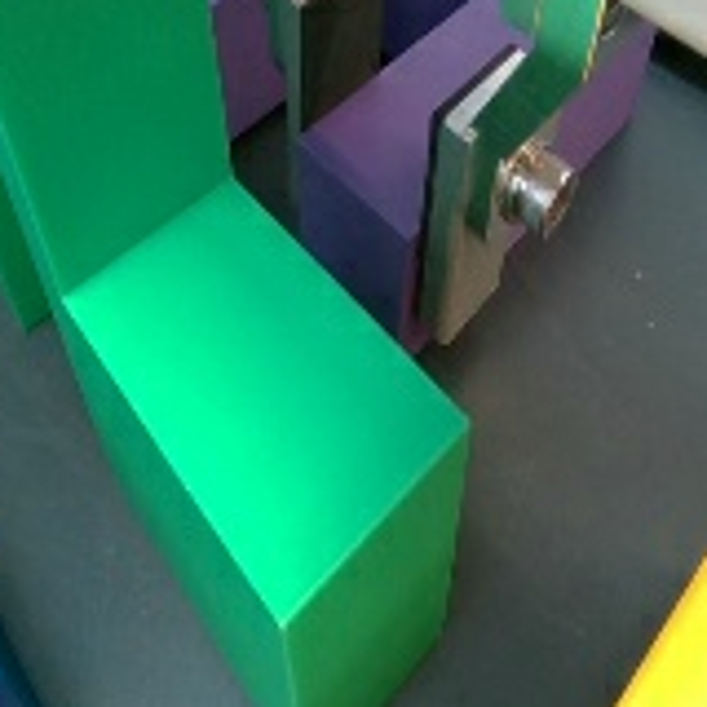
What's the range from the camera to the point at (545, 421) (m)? 0.141 meters
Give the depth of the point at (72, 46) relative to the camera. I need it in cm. 8.2 centimeters
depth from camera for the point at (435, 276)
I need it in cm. 14.6 centimeters
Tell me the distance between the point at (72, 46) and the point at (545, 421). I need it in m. 0.100 meters
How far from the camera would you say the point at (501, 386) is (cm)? 14.6 centimeters
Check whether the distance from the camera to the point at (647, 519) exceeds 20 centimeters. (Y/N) N
